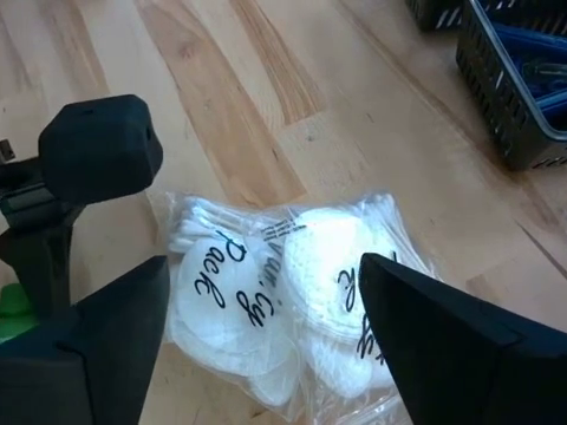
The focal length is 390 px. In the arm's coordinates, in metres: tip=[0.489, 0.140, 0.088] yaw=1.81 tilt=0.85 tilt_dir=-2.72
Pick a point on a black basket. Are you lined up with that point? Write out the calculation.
Black basket: pixel (536, 146)
Going straight down, the gripper lands at: (290, 315)
Offset right in the picture ≈ 0.117 m
Offset up in the picture ≈ 0.073 m
Picture right, in the arm's axes = (cos(yaw), sin(yaw)) = (cos(1.81), sin(1.81)) = (-0.237, 0.972)
Picture up, in the arm's axes = (-sin(yaw), cos(yaw)) = (-0.972, -0.237)
Move = offset right × picture right + offset up × picture up = 0.117 × (-0.237, 0.972) + 0.073 × (-0.972, -0.237) = (-0.099, 0.096) m
Goal = tip + move = (0.489, 0.140) + (-0.099, 0.096) = (0.390, 0.236) m
Distance to move = √((-0.099)² + 0.096²) = 0.138 m
Lined up (within 0.02 m)? 0.138 ≥ 0.02, so no
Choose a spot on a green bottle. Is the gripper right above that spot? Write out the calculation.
Green bottle: pixel (17, 319)
Going straight down, the gripper lands at: (290, 315)
Offset right in the picture ≈ -0.133 m
Offset up in the picture ≈ 0.004 m
Picture right, in the arm's axes = (cos(yaw), sin(yaw)) = (cos(1.81), sin(1.81)) = (-0.237, 0.972)
Picture up, in the arm's axes = (-sin(yaw), cos(yaw)) = (-0.972, -0.237)
Move = offset right × picture right + offset up × picture up = -0.133 × (-0.237, 0.972) + 0.004 × (-0.972, -0.237) = (0.028, -0.130) m
Goal = tip + move = (0.489, 0.140) + (0.028, -0.130) = (0.517, 0.010) m
Distance to move = √(0.028² + (-0.130)²) = 0.133 m
Lined up (within 0.02 m)? 0.133 ≥ 0.02, so no
